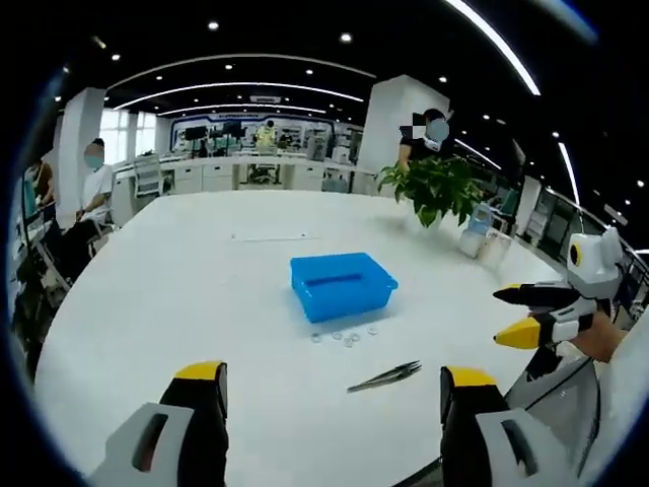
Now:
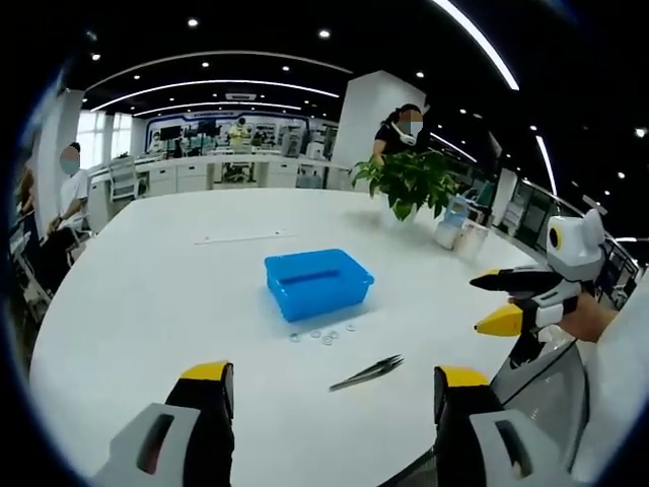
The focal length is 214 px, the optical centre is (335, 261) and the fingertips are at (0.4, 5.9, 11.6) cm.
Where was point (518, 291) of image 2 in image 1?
[538, 306]
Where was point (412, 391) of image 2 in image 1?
[427, 396]
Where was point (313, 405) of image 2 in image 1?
[331, 406]
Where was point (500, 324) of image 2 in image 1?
[518, 336]
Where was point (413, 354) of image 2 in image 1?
[431, 360]
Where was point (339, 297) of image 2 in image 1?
[362, 301]
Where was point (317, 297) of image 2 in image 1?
[341, 300]
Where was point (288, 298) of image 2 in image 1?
[312, 299]
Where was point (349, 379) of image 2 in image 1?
[366, 382]
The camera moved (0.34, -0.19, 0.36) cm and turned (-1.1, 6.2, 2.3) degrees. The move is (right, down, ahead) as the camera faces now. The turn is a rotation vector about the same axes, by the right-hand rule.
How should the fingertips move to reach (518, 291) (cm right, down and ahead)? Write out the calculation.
In image 1: (538, 306)
Lens distortion: too large to triangulate
Depth by eye ≈ 18.8 cm
Right of the camera ≈ 22.4 cm
Down from the camera ≈ 3.7 cm
Offset = (right, down, depth) - fingertips = (22.4, 3.7, 18.8) - (0.4, 5.9, 11.6) = (22.0, -2.2, 7.2) cm
Between the fingers? no
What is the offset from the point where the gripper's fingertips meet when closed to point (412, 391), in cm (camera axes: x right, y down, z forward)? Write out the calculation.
In image 1: (427, 396)
Lens distortion: too large to triangulate
Depth by eye ≈ 25.1 cm
Right of the camera ≈ 11.0 cm
Down from the camera ≈ 18.6 cm
Offset = (right, down, depth) - fingertips = (11.0, 18.6, 25.1) - (0.4, 5.9, 11.6) = (10.6, 12.7, 13.5) cm
Between the fingers? no
